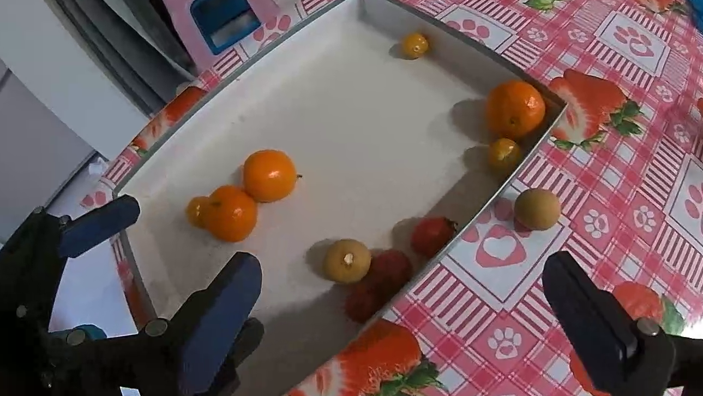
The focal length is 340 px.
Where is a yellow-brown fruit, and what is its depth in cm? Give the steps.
Pixel: (347, 260)
Endpoints: (325, 256), (370, 267)
Span in the image = sqrt((370 - 325)^2 + (267 - 256)^2) = 46 px
Actual span ≈ 2.5 cm
Distance = focal length * actual span / span in the image = 340 * 2.5 / 46 = 18.5 cm
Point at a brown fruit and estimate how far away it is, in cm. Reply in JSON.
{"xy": [536, 208], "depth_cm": 18.0}
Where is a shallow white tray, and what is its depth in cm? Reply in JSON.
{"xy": [355, 125], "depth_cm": 24.6}
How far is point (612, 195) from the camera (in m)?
0.196
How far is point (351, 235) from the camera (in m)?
0.206
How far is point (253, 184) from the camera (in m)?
0.198
